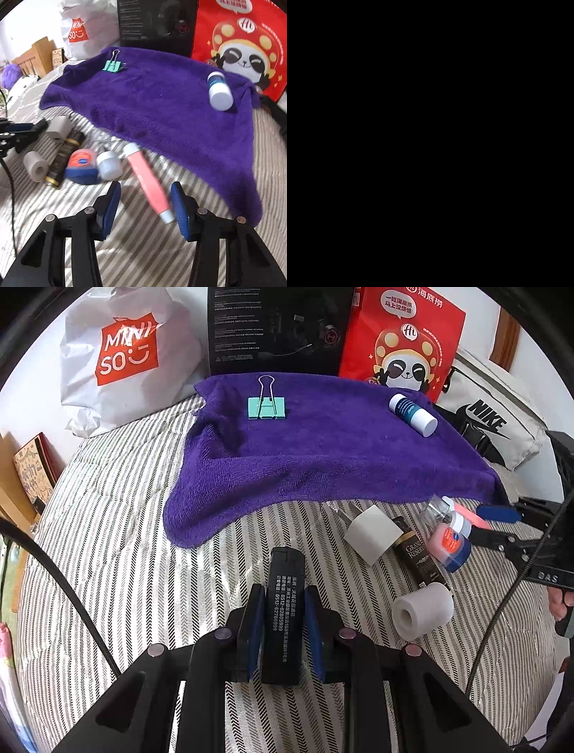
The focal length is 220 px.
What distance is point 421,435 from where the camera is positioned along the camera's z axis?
249mm

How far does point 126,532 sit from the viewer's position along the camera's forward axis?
14.3 centimetres

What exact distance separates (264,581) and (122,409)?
297mm

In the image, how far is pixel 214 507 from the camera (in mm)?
140

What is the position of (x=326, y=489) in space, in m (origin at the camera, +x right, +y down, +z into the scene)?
(0.032, -0.034, 0.158)

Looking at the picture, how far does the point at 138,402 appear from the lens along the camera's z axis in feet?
0.684

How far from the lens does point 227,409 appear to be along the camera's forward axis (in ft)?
0.640

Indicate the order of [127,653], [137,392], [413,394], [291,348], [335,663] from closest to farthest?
[335,663] → [127,653] → [137,392] → [291,348] → [413,394]

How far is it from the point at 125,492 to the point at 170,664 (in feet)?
0.559

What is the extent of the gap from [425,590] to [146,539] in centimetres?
19.2

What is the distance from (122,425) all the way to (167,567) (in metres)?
0.260

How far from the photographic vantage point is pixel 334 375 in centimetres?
28.9

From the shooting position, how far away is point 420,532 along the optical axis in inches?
6.30

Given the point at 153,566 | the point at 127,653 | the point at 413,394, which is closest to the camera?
the point at 127,653

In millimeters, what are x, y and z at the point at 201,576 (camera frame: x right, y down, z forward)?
(-51, 26, 130)

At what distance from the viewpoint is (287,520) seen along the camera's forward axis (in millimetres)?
156

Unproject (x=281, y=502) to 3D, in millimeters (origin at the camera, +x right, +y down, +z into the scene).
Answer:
(-1, -25, 165)

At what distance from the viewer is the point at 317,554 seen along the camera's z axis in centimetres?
14.4

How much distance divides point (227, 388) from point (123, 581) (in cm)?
23.8

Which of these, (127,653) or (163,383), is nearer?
(127,653)

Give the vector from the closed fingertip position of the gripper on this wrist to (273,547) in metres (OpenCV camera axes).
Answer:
(-0.005, -0.028, 0.002)

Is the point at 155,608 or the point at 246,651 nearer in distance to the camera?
the point at 246,651

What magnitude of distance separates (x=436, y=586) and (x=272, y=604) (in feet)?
0.328

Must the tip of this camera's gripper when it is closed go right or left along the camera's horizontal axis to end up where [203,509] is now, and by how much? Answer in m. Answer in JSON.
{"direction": "left", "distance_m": 0.051}

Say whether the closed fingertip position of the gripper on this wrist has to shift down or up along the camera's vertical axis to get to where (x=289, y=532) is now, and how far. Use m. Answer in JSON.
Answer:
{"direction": "up", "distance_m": 0.037}

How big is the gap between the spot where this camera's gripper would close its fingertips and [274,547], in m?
0.028

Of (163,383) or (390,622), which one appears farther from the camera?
(163,383)
